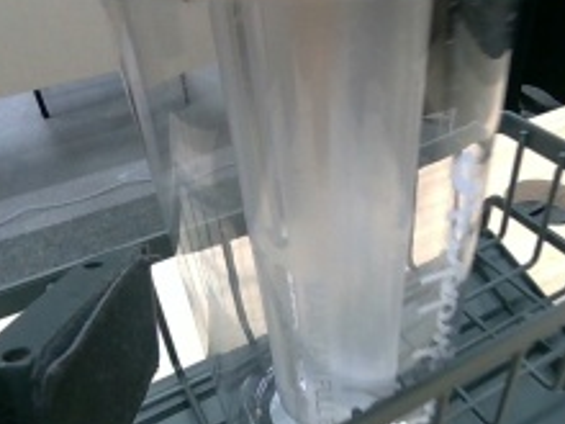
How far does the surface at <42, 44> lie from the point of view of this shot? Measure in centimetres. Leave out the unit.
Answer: 130.8
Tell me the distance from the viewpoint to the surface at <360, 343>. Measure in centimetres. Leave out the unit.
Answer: 11.2
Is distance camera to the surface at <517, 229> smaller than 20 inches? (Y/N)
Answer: Y.
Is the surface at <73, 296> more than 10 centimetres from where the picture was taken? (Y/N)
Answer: N.
